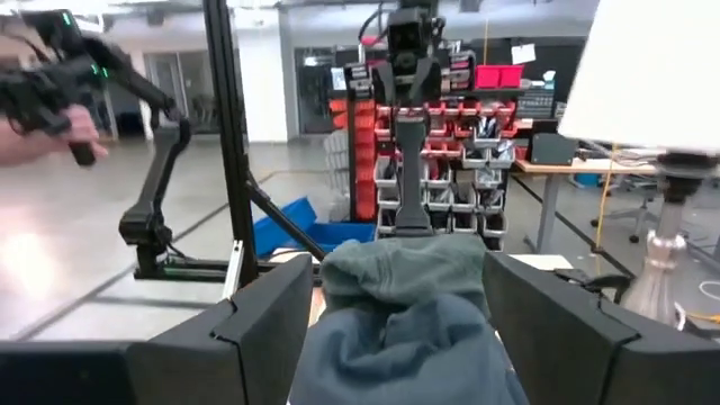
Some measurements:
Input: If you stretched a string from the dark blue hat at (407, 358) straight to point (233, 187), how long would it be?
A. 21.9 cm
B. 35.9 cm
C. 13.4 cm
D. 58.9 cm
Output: D
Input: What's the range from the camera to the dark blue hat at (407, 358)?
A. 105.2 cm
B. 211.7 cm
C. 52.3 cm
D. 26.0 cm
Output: D
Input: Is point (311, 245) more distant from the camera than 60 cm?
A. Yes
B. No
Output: A
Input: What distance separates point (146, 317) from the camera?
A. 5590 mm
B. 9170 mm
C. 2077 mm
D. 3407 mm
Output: C
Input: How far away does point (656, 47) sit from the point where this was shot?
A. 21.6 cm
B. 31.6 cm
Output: B
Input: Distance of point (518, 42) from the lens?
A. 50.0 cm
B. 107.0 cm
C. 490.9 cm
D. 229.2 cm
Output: C
